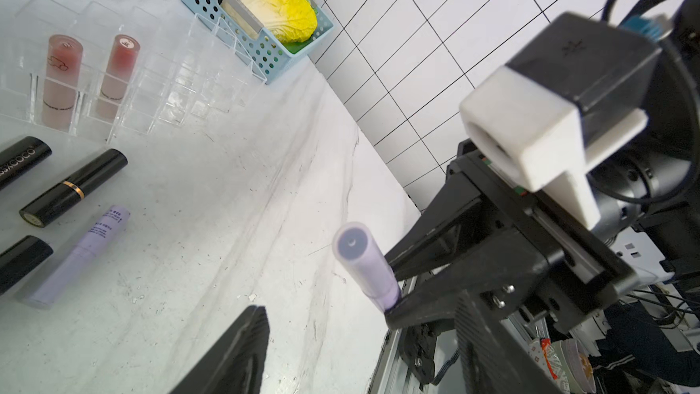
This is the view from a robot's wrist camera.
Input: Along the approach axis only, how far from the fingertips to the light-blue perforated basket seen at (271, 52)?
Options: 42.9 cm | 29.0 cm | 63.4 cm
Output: 42.9 cm
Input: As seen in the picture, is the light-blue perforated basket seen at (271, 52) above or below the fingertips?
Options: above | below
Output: above
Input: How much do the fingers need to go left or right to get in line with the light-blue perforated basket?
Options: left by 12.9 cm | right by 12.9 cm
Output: left by 12.9 cm
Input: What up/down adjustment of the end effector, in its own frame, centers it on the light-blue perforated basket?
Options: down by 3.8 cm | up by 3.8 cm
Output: up by 3.8 cm
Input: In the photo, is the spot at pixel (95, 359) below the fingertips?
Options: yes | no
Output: yes
